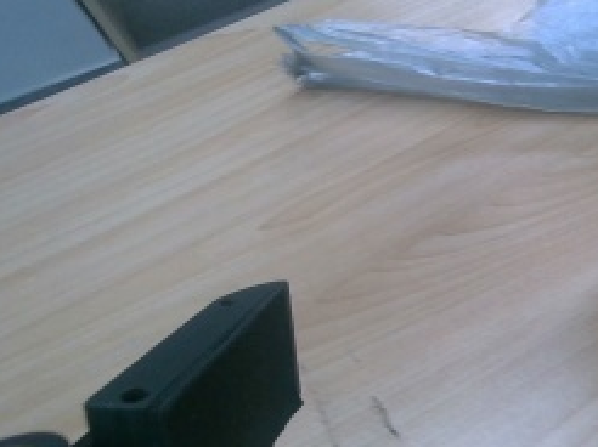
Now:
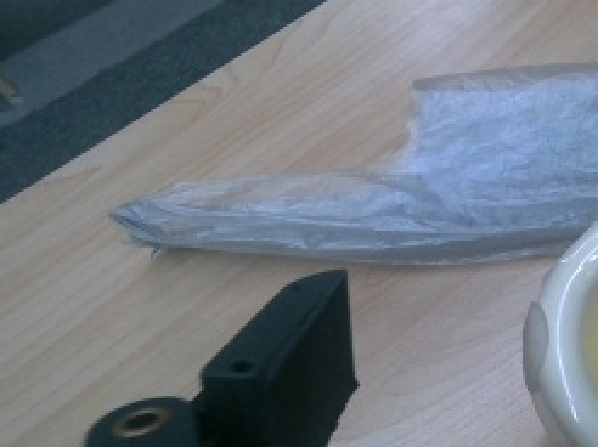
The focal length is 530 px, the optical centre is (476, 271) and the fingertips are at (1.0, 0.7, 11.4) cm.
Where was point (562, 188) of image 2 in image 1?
out of view
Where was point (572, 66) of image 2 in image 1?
out of view
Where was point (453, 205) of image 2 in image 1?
[568, 63]
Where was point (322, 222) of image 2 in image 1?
[452, 56]
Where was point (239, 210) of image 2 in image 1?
[383, 39]
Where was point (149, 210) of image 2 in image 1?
[306, 31]
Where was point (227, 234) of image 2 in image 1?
[366, 56]
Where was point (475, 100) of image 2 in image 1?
out of view
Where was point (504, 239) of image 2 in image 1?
out of view
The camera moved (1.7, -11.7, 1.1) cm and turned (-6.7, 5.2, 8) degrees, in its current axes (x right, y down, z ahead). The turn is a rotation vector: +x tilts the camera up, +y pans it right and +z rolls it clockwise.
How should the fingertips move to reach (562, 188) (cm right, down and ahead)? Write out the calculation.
Same point in image 1: out of view, so can't triangulate
Estimated depth ≈ 26.7 cm
Right of the camera = (x − centre x) × depth ÷ focal length = (562 − 476) × 26.7 ÷ 530 = 4.3 cm
Down from the camera = (y − centre y) × depth ÷ focal length = (188 − 271) × 26.7 ÷ 530 = -4.2 cm
From the fingertips = (right, down, depth) − fingertips = (4.3, -4.2, 26.7) − (1.0, 0.7, 11.4) = (3.3, -4.9, 15.3) cm
Would the fingertips close on that exact spot? no
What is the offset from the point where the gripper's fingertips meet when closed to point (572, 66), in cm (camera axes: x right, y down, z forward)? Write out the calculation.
Same point in image 1: out of view, so can't triangulate
Estimated depth ≈ 29.6 cm
Right of the camera = (x − centre x) × depth ÷ focal length = (572 − 476) × 29.6 ÷ 530 = 5.4 cm
Down from the camera = (y − centre y) × depth ÷ focal length = (66 − 271) × 29.6 ÷ 530 = -11.4 cm
From the fingertips = (right, down, depth) − fingertips = (5.4, -11.4, 29.6) − (1.0, 0.7, 11.4) = (4.4, -12.1, 18.2) cm
Would the fingertips close on that exact spot? no
